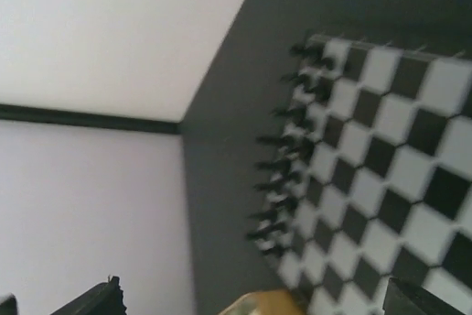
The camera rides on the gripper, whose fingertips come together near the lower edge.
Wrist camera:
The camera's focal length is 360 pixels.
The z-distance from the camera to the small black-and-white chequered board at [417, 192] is 0.25 m.
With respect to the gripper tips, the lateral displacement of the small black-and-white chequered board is 0.12 m right.
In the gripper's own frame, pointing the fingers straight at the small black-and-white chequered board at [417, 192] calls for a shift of 0.12 m right and 0.05 m down.
